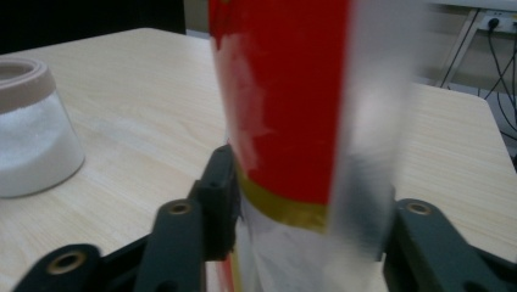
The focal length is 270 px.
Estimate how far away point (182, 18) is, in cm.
136.2
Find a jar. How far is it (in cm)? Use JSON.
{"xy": [29, 140], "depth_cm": 20.0}
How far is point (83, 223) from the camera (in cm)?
20.0
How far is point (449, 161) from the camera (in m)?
0.286
